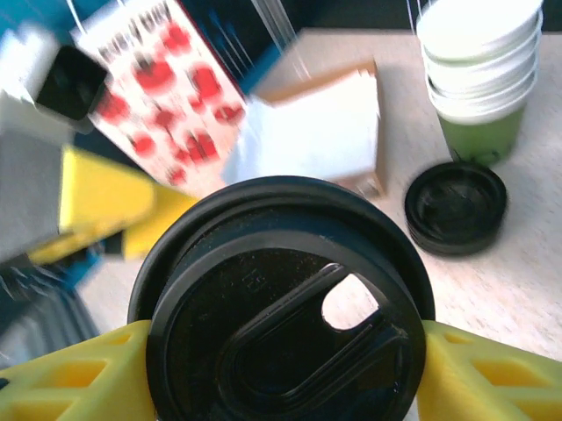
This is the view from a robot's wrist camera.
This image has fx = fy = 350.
My hand camera: how far up or down to the black lid at (285, 298) from my aim? Use centimeters.
Answer:
up by 1.7
Depth to the black lid at (285, 298), please. Use centimeters. Leave out the unit.
Answer:
8.2
